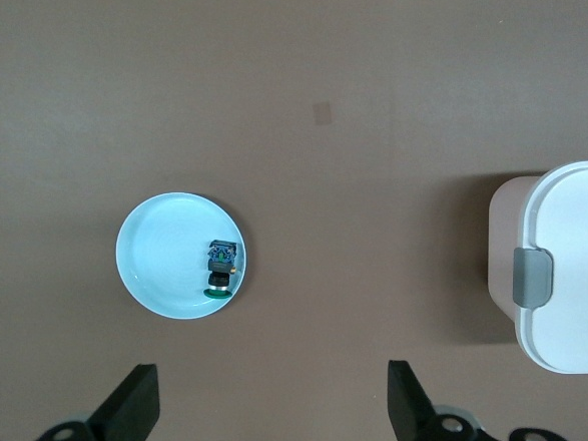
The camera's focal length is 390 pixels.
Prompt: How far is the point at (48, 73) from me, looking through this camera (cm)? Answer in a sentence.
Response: The distance between the lens and the point at (48, 73) is 53.1cm.

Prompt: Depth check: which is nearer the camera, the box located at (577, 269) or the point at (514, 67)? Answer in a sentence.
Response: Comparing the box located at (577, 269) and the point at (514, 67), the smaller distance from the camera belongs to the box located at (577, 269).

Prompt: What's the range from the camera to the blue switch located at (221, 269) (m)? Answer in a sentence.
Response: From where the picture was taken, the blue switch located at (221, 269) is about 0.540m away.

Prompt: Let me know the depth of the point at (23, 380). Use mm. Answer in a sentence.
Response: The camera sees the point at (23, 380) at a depth of 607mm.

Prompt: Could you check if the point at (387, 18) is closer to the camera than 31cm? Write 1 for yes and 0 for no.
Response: 0

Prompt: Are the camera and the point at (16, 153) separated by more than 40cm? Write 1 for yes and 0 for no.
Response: 1

